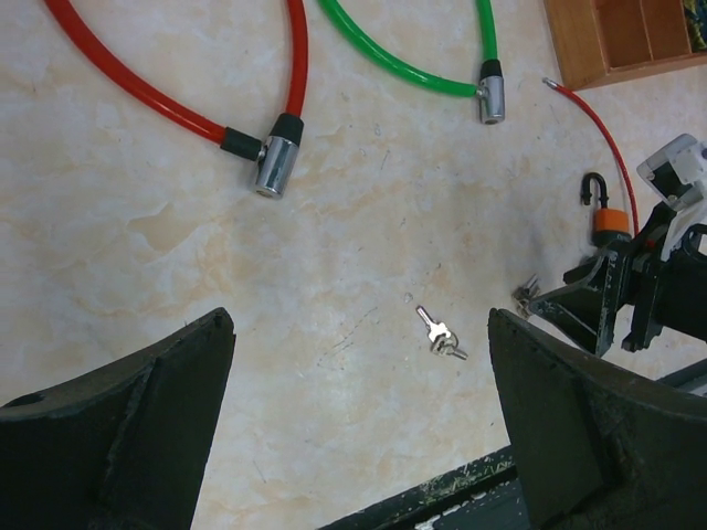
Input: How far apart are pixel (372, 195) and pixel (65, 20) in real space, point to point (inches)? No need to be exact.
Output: 9
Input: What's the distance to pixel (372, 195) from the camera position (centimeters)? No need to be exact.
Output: 36
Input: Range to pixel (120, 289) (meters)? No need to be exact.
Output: 0.28
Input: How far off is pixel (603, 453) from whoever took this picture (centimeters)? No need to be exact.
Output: 8
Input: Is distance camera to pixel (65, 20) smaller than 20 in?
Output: yes
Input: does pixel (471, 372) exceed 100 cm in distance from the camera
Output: no
